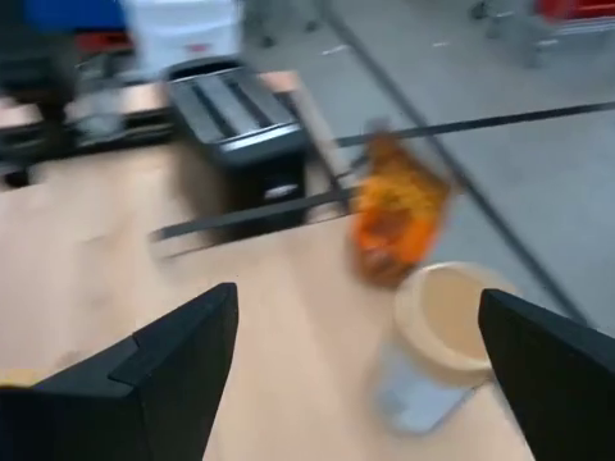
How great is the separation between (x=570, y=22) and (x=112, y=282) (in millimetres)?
3130

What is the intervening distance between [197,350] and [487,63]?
9.892ft

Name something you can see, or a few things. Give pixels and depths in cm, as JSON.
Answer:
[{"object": "tan-lidded jar", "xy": [442, 328], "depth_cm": 19.4}]

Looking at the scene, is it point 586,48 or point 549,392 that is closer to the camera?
point 549,392

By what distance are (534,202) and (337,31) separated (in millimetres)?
1790

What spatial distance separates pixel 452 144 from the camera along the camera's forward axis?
6.560ft

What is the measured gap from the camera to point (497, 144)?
202.6cm

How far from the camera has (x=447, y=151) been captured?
6.420ft

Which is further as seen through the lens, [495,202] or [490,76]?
[490,76]

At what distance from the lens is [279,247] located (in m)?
0.361

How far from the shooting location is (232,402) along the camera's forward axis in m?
0.273

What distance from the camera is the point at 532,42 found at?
2.770m

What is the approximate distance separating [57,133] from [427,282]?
60.4cm

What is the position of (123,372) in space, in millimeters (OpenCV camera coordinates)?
(-27, 21, 62)

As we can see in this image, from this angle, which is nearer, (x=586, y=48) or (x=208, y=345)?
(x=208, y=345)

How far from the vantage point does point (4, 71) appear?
514 mm

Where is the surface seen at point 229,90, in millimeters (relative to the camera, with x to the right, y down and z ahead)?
(-94, -172, 514)

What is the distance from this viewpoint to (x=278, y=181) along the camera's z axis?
0.446 m
